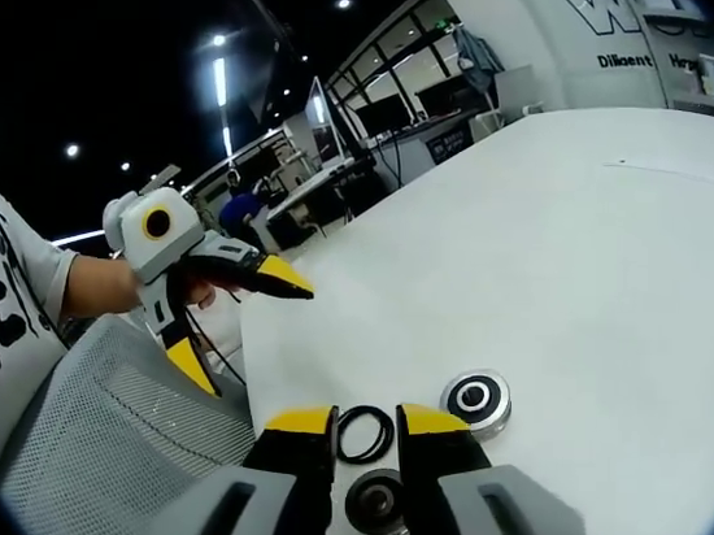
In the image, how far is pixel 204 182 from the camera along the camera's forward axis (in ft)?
13.619

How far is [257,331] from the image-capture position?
38.8cm

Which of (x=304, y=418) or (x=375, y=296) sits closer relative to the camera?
(x=304, y=418)

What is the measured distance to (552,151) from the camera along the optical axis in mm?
409

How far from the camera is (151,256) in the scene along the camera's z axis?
0.185 metres

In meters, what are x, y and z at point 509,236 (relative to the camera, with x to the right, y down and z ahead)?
(0.168, -0.035, 0.270)

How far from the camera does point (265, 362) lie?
306 mm

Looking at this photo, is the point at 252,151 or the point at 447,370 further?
the point at 252,151

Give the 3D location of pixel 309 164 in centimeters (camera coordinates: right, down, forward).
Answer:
(-72.1, -158.0, 395.0)

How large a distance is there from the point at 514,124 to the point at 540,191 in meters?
0.660

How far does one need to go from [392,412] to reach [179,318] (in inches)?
6.84

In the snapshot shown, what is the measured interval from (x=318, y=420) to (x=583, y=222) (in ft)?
0.990

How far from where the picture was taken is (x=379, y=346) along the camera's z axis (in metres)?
0.237

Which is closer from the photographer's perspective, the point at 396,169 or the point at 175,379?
the point at 175,379

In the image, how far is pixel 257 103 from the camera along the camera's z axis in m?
0.774

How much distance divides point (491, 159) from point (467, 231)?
12.77 inches

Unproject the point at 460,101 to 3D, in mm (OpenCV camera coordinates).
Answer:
(920, -1494, 2017)

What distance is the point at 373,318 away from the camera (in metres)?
0.276

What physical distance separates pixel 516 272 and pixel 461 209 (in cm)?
19.1

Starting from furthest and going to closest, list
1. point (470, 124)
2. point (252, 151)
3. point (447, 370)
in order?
point (252, 151)
point (470, 124)
point (447, 370)

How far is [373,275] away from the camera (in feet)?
1.161

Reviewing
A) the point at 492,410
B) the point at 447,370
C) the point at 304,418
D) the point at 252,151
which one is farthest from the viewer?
the point at 252,151

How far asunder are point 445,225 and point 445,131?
6.169 ft
